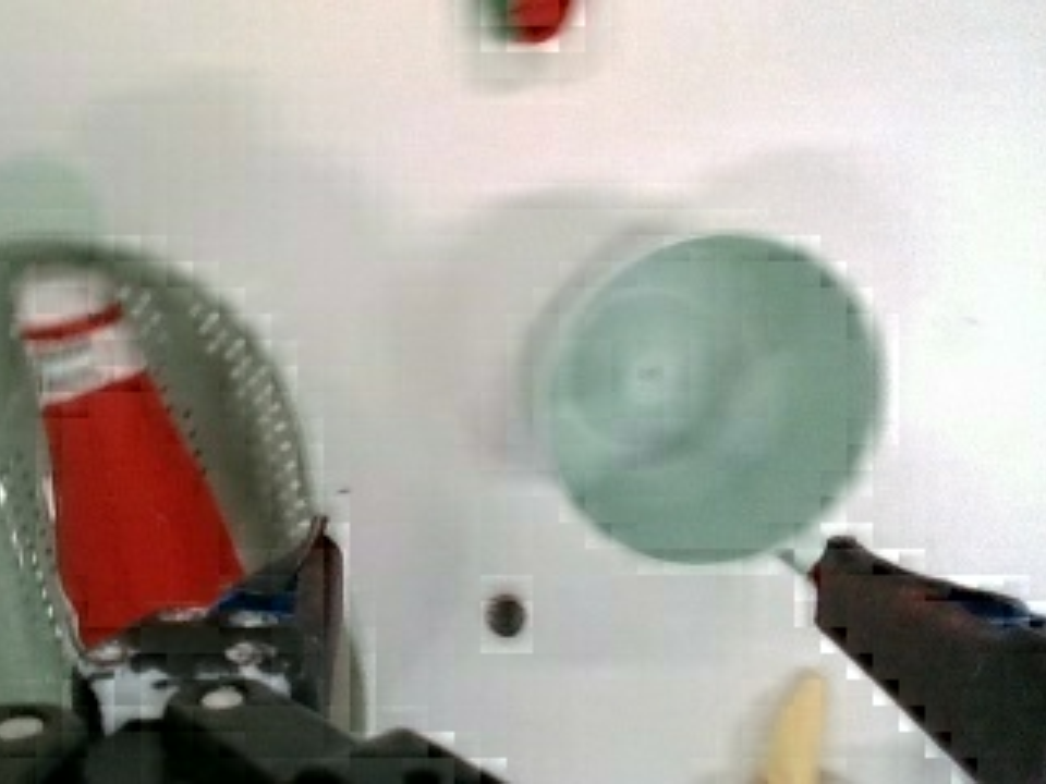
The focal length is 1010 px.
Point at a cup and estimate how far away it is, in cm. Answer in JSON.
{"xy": [707, 393], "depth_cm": 42.7}
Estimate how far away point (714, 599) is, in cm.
42.7
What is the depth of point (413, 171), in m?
0.45
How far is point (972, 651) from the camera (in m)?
0.13
